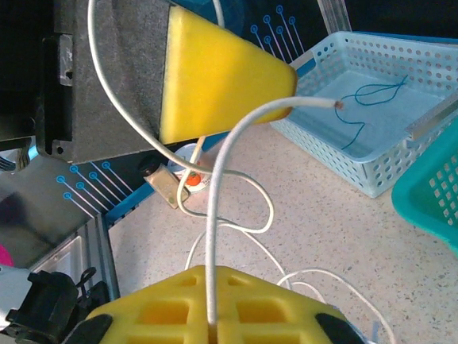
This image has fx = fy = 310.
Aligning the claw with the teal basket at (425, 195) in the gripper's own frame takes 19.5 centimetres right and 7.4 centimetres down.
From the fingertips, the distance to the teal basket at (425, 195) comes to 27.0 centimetres.
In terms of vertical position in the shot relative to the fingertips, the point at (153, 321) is further down.
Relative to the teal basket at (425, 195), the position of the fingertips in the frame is lower.
